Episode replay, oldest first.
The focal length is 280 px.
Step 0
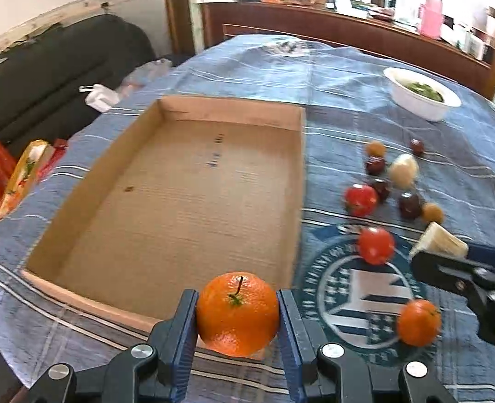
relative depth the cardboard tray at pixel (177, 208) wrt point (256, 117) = -10 centimeters
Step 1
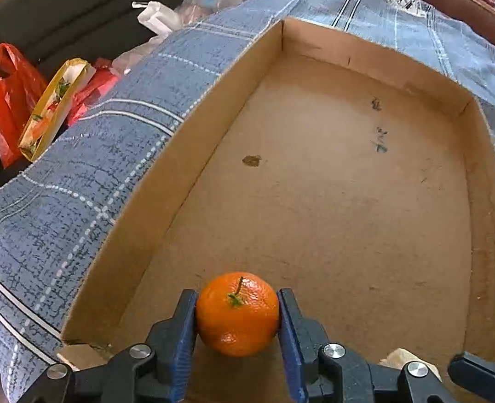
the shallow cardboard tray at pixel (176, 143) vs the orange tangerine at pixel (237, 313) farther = The shallow cardboard tray
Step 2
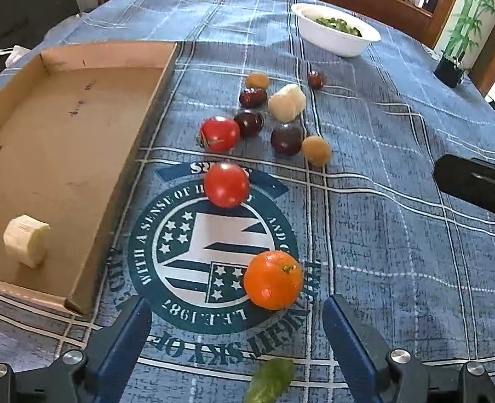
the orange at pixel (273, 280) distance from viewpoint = 16 centimeters
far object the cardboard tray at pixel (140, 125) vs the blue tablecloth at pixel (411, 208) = The blue tablecloth
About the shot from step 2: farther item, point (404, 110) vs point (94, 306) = Point (404, 110)
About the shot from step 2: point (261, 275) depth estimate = 16 centimeters
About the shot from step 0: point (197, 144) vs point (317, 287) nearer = Point (317, 287)
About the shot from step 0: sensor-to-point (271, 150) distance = 34 centimeters
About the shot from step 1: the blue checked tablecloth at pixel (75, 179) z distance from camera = 15 centimeters
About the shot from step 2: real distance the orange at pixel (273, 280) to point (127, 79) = 28 centimeters
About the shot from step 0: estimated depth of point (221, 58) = 55 centimeters
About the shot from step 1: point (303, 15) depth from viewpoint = 30 centimeters
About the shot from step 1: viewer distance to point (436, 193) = 17 centimeters
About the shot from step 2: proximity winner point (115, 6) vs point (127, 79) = Point (127, 79)
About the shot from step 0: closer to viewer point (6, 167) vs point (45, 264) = Point (45, 264)
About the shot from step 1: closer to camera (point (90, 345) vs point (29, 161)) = Point (90, 345)
